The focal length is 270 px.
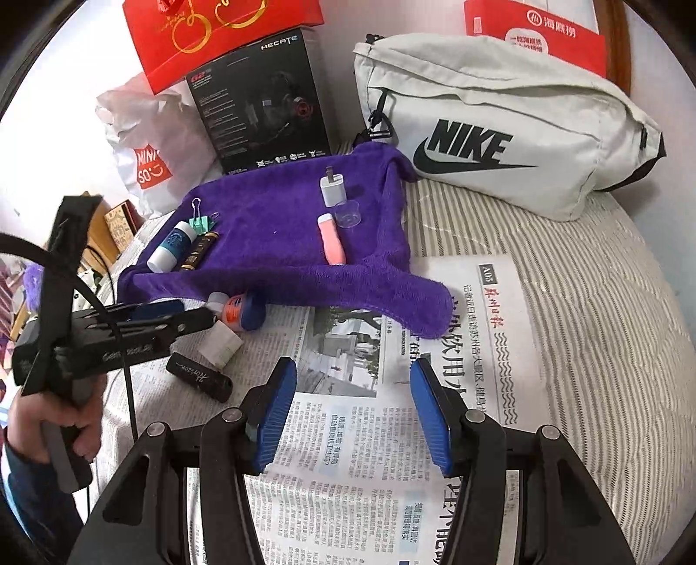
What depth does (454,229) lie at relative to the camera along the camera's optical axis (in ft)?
0.830

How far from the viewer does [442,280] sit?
210 mm

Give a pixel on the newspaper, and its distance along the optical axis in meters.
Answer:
[348,478], 0.131 meters

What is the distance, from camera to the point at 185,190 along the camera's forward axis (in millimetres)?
397

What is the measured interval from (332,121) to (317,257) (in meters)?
0.296

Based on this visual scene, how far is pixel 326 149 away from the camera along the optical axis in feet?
1.263

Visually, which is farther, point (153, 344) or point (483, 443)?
point (153, 344)

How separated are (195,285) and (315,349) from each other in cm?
13.9

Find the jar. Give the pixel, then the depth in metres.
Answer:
(239, 308), 0.209 metres

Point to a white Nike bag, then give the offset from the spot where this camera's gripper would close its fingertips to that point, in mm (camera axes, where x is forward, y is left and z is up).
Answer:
(500, 130), offset (70, -146, 201)

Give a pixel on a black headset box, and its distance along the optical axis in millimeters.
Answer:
(261, 100), 313 millimeters

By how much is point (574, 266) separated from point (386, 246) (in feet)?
0.638

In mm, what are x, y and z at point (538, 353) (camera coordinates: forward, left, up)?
(159, -136, -43)

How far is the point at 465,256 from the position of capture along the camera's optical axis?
0.221 metres

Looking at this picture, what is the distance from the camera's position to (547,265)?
204mm

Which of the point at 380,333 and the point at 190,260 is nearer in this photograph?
the point at 380,333

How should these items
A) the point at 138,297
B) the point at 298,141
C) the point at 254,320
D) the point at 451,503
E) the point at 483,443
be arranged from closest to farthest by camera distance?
the point at 483,443 → the point at 451,503 → the point at 254,320 → the point at 138,297 → the point at 298,141

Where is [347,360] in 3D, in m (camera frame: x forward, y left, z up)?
(0.188, 0.004, -0.047)

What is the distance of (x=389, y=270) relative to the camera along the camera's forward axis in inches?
7.03

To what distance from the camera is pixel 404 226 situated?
10.46 inches

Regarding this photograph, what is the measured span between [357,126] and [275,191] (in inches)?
8.59
